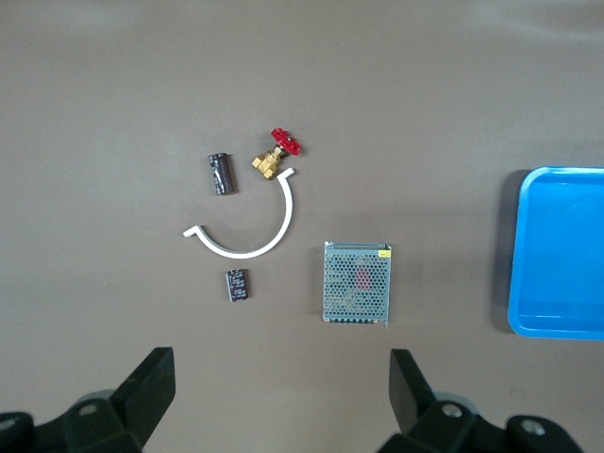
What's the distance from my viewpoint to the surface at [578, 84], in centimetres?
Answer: About 55.1 cm
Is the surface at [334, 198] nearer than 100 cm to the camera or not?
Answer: Yep
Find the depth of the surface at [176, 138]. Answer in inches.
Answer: About 22.8 in
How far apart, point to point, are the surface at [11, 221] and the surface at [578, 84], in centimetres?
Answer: About 92.5 cm
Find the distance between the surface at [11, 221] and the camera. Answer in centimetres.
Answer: About 60.1 cm
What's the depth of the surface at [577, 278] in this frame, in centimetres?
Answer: About 58.0 cm
